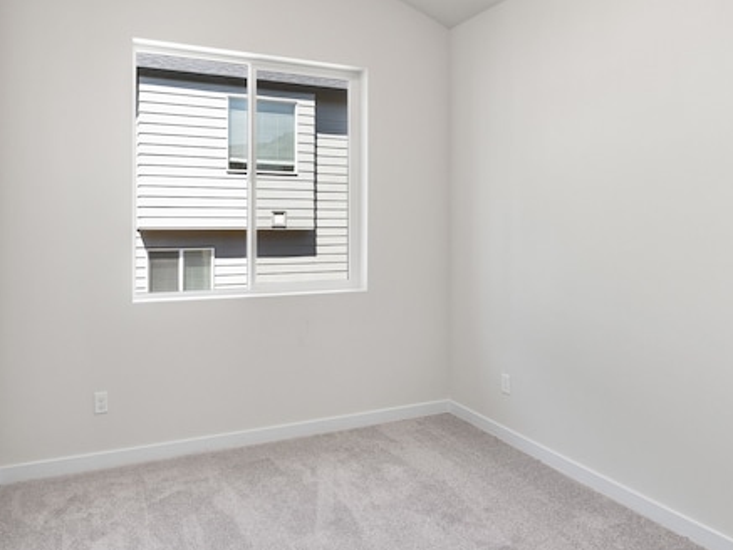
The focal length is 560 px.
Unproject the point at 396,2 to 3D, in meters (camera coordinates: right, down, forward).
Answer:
(0.19, -1.73, 3.47)

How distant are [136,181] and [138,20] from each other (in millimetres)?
844

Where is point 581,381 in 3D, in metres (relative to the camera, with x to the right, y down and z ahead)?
(1.03, 0.51, 2.93)

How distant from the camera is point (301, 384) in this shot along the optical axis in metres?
3.37

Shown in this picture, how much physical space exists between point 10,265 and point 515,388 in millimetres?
2735

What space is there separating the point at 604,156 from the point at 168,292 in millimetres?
2341

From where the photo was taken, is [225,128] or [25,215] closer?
[25,215]

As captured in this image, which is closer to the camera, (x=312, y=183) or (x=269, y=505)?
(x=269, y=505)

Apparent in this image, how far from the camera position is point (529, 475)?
3006 mm

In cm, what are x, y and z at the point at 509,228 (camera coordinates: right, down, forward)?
(80, -27, 332)

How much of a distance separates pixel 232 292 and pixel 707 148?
2380mm

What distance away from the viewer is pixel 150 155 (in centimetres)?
300

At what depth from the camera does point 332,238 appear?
3609mm

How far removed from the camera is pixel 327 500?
2651 mm

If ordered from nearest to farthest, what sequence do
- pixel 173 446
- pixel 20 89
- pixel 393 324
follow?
pixel 20 89
pixel 173 446
pixel 393 324

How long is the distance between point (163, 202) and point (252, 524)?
1.72 m

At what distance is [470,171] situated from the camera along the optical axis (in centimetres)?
359

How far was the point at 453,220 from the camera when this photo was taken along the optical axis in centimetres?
376

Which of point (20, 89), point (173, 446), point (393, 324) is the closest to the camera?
point (20, 89)

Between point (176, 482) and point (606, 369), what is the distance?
2101mm

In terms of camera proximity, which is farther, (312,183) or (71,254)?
(312,183)

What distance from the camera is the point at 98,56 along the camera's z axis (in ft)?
8.73

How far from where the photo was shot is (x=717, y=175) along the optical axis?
2.29 meters
